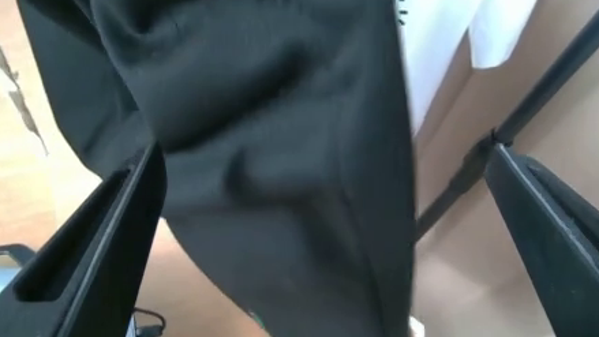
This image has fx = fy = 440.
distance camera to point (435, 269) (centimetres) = 101.2
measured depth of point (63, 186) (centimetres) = 121.5
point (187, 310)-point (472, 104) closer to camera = point (472, 104)
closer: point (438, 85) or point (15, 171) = point (438, 85)
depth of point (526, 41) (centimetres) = 62.0
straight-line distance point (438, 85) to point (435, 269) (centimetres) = 45.9
